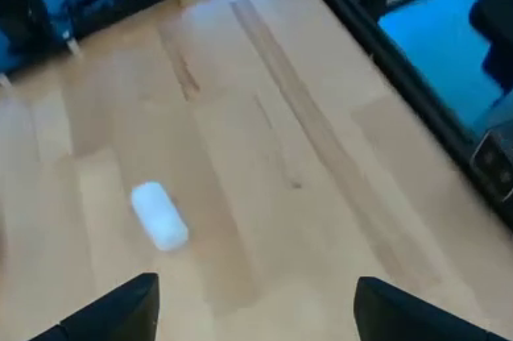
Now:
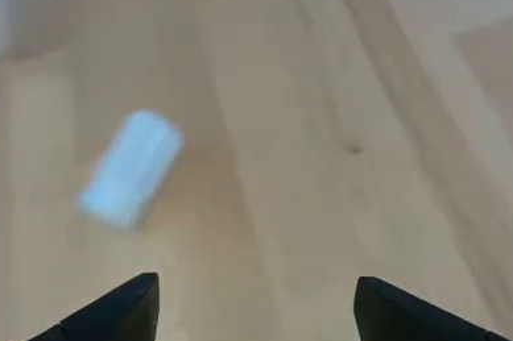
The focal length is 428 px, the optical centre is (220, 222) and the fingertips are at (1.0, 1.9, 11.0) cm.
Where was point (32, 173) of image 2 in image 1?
[100, 230]
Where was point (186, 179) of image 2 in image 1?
[198, 220]
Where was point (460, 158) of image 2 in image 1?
[360, 183]
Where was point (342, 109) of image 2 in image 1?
[288, 163]
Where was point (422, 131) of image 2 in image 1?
[336, 170]
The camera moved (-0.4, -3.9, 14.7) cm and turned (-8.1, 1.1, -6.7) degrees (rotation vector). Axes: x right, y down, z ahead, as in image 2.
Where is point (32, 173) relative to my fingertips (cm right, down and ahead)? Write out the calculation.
Same point in image 1: (100, 230)
Lens distortion: small
Without the rotation = (100, 230) rotated by (8.1, -1.1, 6.7) degrees = (93, 154)
Parallax in x = 93 - 32 = 61 px
Pixels from centre = 93 - 220 = -127 px
Depth = (focal length · move right - pixels from centre · move ahead) / parallax = (428 · (-0.4) - (-127) · 14.7) / 61 = (-171.2 - (-1866.9)) / 61 = 1695.7 / 61 = 27.8 cm
Right of the camera = (x - centre x) · depth / focal length = (32 - 220) · 27.8 / 428 = -12.2 cm
Down from the camera = (y - centre y) · depth / focal length = (173 - 222) · 27.8 / 428 = -3.2 cm
From the fingertips = (right, down, depth) - fingertips = (-12.2, -3.2, 27.8) - (1.0, 1.9, 11.0) = (-13.2, -5.1, 16.8) cm
Between the fingers? no
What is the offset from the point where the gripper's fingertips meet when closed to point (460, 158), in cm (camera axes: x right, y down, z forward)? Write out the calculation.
Same point in image 1: (360, 183)
Lens distortion: small
Without the rotation = (360, 183) rotated by (8.1, -1.1, 6.7) degrees = (361, 138)
Parallax in x = 361 - 460 = -99 px
Pixels from centre = 361 - 220 = 141 px
Depth = (focal length · move right - pixels from centre · move ahead) / parallax = (428 · (-0.4) - 141 · 14.7) / (-99) = (-171.2 - 2072.7) / (-99) = -2243.9 / (-99) = 22.7 cm
Right of the camera = (x - centre x) · depth / focal length = (460 - 220) · 22.7 / 428 = 12.7 cm
Down from the camera = (y - centre y) · depth / focal length = (158 - 222) · 22.7 / 428 = -3.4 cm
From the fingertips = (right, down, depth) - fingertips = (12.7, -3.4, 22.7) - (1.0, 1.9, 11.0) = (11.7, -5.3, 11.7) cm
Between the fingers? no
